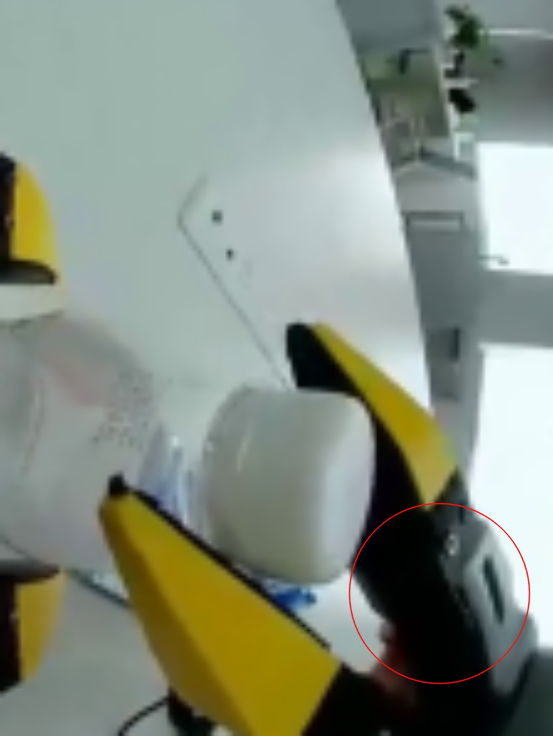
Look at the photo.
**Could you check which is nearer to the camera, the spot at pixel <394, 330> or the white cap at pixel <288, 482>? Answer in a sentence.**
When the spot at pixel <394, 330> and the white cap at pixel <288, 482> are compared by distance to the camera, the closer is the white cap at pixel <288, 482>.

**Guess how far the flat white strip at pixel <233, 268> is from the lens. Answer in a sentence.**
From where the picture was taken, the flat white strip at pixel <233, 268> is about 37.3 cm away.

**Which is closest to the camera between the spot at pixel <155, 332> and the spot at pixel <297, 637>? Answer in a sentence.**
Of the spot at pixel <155, 332> and the spot at pixel <297, 637>, the lower depth value goes to the spot at pixel <297, 637>.

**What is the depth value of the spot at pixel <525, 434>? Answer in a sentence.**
The z-distance from the camera to the spot at pixel <525, 434> is 243.9 cm.

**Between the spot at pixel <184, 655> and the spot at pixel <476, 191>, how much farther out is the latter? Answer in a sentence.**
The distance from the camera to the spot at pixel <476, 191> exceeds that to the spot at pixel <184, 655> by 341.0 cm.

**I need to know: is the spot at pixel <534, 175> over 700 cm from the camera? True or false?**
false

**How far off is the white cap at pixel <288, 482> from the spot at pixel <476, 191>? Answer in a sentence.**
The spot at pixel <476, 191> and the white cap at pixel <288, 482> sit about 410.0 cm from each other.

